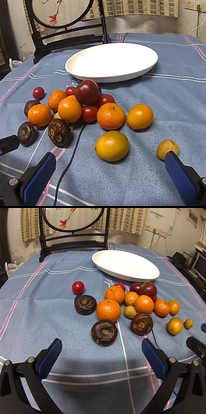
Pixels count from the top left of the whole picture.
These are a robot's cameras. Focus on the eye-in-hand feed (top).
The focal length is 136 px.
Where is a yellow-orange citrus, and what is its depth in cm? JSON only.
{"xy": [112, 145], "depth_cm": 15.3}
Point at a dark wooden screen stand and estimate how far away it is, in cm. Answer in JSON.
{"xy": [64, 9], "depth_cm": 41.4}
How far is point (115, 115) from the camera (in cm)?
19.4
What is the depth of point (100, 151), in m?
0.16
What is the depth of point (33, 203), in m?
0.06
